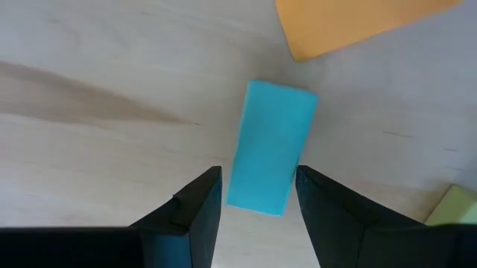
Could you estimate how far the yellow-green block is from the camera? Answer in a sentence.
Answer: The z-distance from the camera to the yellow-green block is 11.3 cm.
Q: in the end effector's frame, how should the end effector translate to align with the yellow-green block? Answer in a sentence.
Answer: Along its own axes, the gripper should go toward the yellow-green block by 9.2 cm right and 1.5 cm down.
